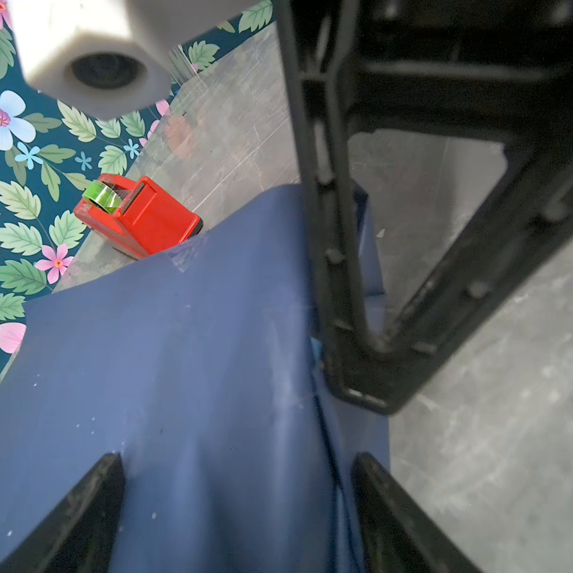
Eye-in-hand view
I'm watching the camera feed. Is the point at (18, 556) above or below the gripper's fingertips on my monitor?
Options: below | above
below
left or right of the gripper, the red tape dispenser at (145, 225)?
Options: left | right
left
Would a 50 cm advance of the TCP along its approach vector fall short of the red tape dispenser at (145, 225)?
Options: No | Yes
No
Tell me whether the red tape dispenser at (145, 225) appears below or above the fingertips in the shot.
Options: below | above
above
